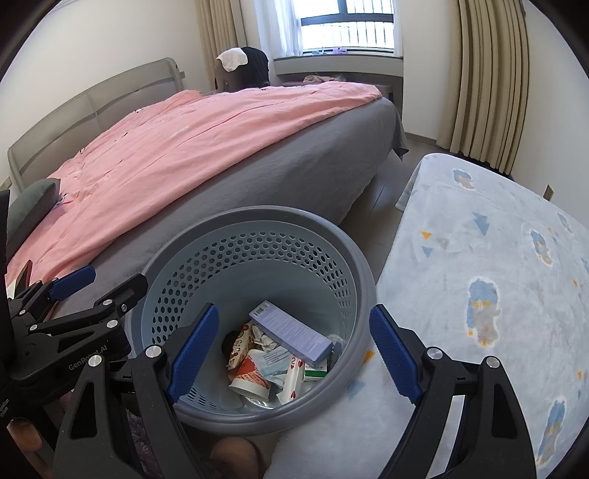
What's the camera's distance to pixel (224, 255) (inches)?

The depth is 13.0 inches.

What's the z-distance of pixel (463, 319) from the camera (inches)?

The depth is 6.7 inches.

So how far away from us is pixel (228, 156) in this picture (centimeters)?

Around 36.4 centimeters.

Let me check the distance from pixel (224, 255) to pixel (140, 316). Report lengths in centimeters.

~15.7 centimeters

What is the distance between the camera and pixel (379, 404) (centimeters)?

I'd estimate 13.5 centimeters.

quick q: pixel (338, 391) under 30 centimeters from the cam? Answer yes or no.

yes

